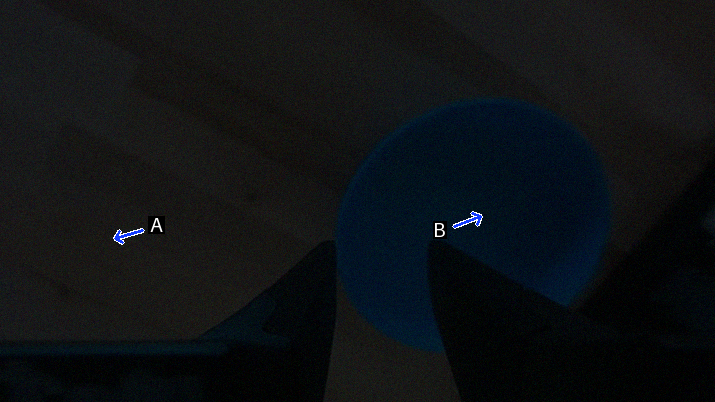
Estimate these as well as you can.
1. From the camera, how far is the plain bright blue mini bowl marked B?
roughly 206 mm
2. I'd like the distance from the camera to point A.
roughly 200 mm
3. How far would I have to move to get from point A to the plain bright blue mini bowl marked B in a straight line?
roughly 194 mm
